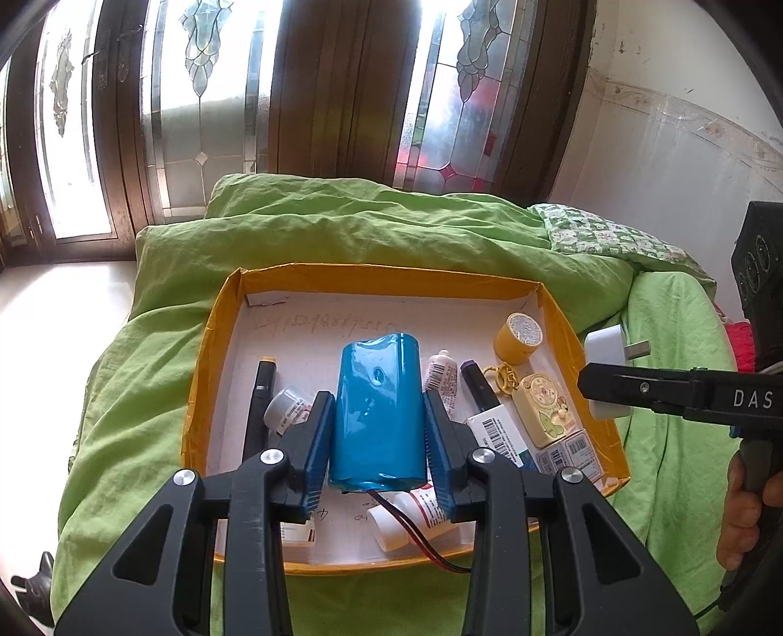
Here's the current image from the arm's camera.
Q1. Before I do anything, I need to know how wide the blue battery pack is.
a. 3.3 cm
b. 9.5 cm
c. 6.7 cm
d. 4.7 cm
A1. a

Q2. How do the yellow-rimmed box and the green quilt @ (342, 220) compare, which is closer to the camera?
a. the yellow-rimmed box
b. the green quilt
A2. a

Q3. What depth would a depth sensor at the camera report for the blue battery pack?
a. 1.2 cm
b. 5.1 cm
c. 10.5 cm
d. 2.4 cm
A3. c

